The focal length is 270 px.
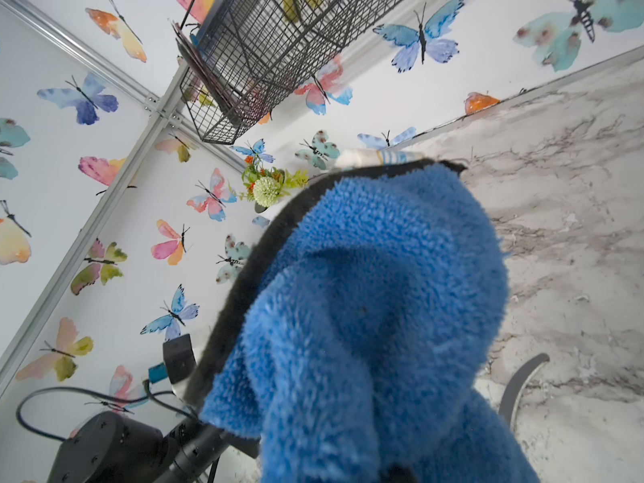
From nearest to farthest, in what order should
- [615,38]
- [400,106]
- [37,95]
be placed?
[615,38] → [400,106] → [37,95]

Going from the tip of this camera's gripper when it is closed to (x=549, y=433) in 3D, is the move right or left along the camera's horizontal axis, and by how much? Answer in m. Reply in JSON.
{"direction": "right", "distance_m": 0.219}

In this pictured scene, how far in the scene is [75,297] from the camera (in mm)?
632

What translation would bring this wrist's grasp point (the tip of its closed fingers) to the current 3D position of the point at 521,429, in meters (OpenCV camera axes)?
(0.203, 0.131, 0.177)

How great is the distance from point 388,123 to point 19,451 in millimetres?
972

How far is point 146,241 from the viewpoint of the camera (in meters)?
0.73

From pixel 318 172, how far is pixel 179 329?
1.875 ft

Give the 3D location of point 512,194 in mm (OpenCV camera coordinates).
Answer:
(272, -62, 374)

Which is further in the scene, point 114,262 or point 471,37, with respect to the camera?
point 114,262

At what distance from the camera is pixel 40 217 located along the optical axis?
607 millimetres

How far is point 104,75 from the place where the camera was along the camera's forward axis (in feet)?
2.22

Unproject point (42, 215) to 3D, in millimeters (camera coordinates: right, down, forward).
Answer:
(-603, -53, 608)

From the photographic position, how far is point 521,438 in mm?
269

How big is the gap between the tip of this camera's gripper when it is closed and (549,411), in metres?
0.30

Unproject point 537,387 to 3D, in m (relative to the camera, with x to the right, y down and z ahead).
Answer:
(0.227, 0.144, 0.275)

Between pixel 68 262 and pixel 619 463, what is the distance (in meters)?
0.88

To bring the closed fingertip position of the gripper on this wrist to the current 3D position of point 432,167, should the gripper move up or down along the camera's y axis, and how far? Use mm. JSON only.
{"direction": "up", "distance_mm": 70}

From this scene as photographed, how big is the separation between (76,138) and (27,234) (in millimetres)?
223

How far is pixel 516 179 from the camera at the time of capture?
0.38 metres

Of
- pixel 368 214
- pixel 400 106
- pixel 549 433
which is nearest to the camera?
pixel 368 214

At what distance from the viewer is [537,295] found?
307mm

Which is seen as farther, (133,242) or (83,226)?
(133,242)

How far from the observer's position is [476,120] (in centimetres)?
47.2

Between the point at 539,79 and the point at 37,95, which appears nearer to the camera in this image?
the point at 539,79

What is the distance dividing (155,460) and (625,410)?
1.462ft

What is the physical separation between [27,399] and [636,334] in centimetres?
97.2

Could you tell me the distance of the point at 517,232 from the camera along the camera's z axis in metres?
0.35
